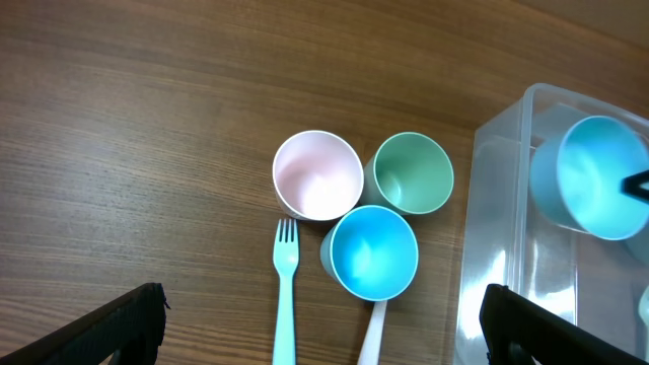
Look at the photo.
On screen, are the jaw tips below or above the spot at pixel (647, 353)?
above

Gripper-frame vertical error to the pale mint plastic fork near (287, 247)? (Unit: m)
0.130 metres down

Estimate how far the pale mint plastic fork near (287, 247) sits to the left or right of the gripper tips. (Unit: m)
0.038 metres left

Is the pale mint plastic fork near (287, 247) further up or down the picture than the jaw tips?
up

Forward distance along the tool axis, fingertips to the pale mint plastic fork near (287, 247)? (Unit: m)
0.196 metres

